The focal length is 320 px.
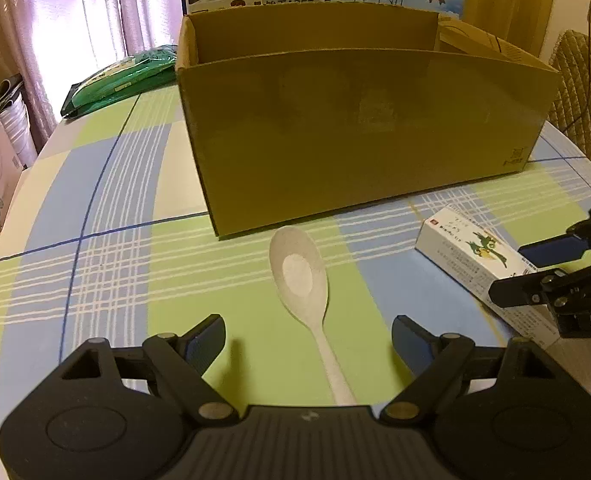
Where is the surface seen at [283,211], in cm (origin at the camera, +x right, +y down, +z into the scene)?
(-0.8, -2.0, 23.1)

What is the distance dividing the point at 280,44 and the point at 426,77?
0.215 m

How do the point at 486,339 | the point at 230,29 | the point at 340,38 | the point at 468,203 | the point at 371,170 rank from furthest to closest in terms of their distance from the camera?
the point at 340,38, the point at 230,29, the point at 468,203, the point at 371,170, the point at 486,339

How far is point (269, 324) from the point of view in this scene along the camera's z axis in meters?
0.189

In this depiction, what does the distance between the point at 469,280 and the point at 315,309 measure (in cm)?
10.5

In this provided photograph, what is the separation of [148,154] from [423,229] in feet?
0.923

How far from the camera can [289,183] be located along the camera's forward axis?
0.212 metres

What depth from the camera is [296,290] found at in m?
0.202

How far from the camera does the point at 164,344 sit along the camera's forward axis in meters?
0.091

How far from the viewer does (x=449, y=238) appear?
0.637 feet

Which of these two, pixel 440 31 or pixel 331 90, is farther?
pixel 440 31

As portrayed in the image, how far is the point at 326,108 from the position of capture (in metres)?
0.175

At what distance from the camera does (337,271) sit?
215 mm

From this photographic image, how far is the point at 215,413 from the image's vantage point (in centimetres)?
6.0

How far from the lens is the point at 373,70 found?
162mm

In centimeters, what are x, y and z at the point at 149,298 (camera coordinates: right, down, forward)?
(-10.0, 3.9, 19.9)

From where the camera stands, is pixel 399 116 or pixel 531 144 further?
pixel 531 144

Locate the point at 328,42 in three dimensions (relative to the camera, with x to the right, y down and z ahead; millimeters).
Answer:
(38, -239, 332)

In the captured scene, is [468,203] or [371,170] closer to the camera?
[371,170]

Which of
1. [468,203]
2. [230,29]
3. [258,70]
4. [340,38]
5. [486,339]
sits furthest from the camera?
[340,38]

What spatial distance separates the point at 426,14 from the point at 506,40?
594 millimetres

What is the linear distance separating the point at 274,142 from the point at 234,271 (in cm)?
9.0

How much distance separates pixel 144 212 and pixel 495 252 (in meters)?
0.275
